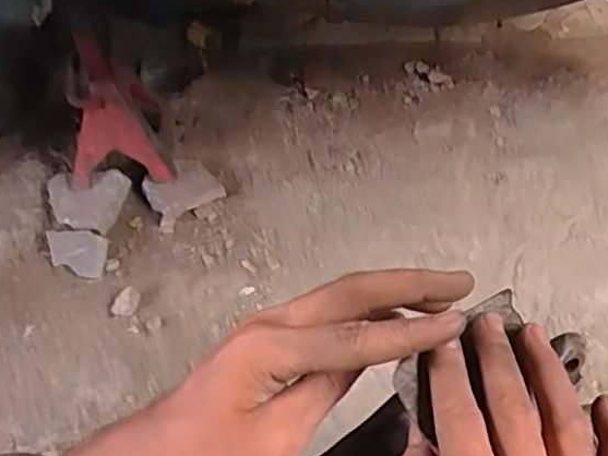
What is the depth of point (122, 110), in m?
1.016
